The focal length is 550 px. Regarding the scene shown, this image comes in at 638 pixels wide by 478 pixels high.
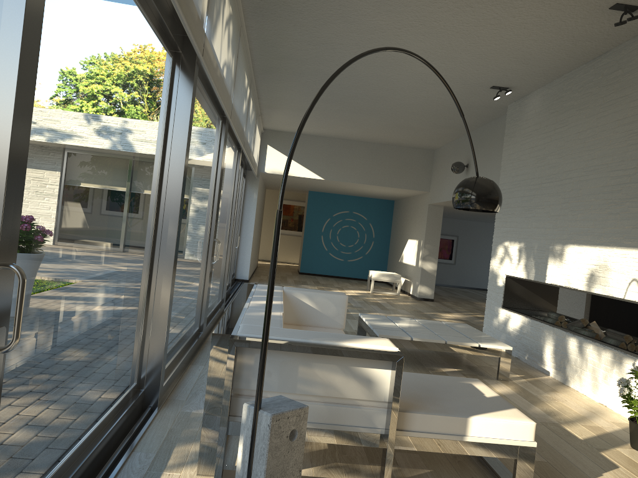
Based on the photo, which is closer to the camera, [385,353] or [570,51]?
[385,353]

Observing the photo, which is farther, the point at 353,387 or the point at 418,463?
the point at 418,463

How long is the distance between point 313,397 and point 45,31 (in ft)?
5.88

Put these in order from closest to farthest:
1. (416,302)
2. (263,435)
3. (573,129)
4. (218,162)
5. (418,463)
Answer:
1. (263,435)
2. (418,463)
3. (218,162)
4. (573,129)
5. (416,302)

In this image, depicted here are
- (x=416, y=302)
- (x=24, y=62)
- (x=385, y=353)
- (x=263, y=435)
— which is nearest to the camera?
(x=24, y=62)

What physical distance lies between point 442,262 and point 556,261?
409 inches

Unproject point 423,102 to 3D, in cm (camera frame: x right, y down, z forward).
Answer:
(141, -176, 748)

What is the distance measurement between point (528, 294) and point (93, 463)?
218 inches

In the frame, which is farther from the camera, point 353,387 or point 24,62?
point 353,387

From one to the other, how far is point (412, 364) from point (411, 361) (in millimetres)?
108

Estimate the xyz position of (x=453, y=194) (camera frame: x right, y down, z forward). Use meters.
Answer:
(0.78, -0.22, 3.21)

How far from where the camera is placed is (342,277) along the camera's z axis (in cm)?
1448

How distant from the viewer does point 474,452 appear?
2551 mm

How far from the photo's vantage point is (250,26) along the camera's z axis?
17.5ft

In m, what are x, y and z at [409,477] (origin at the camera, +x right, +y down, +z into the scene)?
(0.44, 1.20, 2.69)

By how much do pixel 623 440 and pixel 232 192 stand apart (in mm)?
4826

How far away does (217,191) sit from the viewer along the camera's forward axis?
5074 mm

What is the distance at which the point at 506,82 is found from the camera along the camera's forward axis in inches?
244

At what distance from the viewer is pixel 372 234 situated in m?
14.5

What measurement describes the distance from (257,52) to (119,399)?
4345 mm

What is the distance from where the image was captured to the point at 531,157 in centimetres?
630

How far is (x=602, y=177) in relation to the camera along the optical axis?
484 centimetres

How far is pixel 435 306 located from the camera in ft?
34.0
